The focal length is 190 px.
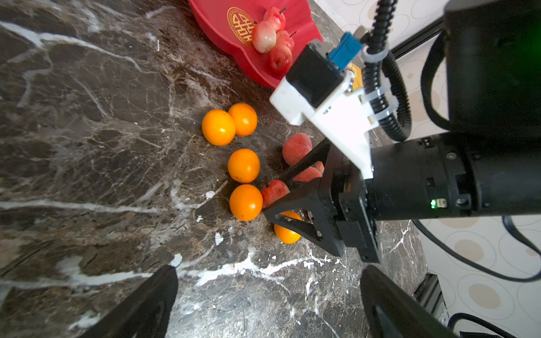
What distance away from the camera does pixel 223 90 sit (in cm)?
22.4

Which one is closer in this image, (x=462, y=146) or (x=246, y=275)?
(x=462, y=146)

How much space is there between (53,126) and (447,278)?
905 millimetres

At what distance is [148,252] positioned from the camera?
0.14m

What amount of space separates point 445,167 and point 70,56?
26.9cm

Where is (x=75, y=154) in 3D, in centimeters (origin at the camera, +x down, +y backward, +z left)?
(-0.9, -12.8, 13.0)

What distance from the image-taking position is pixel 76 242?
11.8cm

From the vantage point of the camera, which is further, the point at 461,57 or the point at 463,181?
the point at 463,181

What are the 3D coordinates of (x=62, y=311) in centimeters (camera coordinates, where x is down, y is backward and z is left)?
(7.7, -10.8, 11.8)

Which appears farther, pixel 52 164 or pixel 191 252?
pixel 191 252

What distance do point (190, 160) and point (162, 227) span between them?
0.193 ft

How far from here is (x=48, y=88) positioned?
12.7 centimetres

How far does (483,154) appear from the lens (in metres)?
0.11

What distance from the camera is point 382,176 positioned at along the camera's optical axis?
0.14 meters

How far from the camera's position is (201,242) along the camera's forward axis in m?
0.17

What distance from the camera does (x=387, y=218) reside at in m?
0.14

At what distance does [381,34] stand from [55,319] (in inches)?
9.40

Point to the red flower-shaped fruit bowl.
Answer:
(217, 27)
